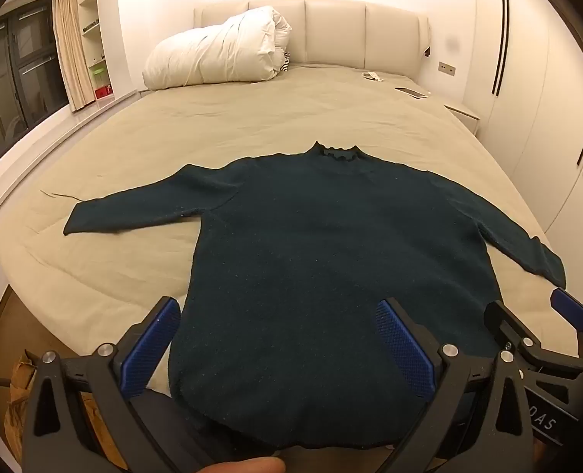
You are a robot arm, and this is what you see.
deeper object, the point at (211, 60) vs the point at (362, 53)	point at (362, 53)
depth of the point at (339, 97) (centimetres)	89.2
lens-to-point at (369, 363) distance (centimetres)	23.4
